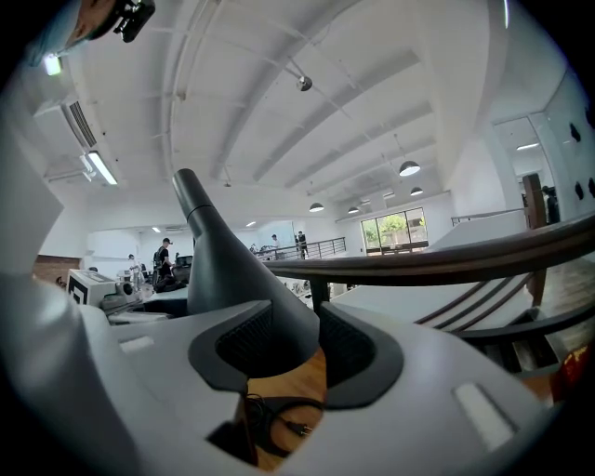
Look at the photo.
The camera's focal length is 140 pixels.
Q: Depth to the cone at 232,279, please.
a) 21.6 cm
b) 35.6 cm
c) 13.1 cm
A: c
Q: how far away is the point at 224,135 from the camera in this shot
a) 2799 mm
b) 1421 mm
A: a
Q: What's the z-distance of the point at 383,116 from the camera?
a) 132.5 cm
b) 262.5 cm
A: b
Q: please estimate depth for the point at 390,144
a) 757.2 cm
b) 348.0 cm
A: b
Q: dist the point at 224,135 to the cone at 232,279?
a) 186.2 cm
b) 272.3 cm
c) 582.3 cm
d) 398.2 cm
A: d
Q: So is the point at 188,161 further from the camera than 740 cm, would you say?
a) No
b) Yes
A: a
